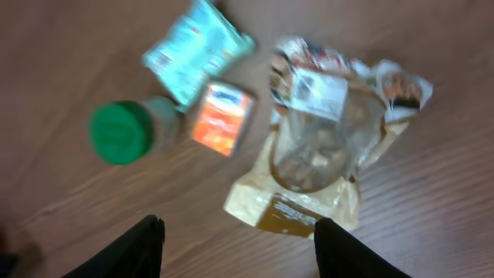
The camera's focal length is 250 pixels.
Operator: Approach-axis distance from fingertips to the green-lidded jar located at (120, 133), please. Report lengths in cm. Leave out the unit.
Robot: 16.0
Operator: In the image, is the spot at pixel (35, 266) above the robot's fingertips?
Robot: no
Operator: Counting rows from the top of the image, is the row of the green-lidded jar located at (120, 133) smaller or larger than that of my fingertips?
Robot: smaller
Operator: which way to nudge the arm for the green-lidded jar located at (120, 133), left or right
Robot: left
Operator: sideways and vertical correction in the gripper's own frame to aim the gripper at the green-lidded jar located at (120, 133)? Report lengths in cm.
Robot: left by 12.8 / down by 3.0
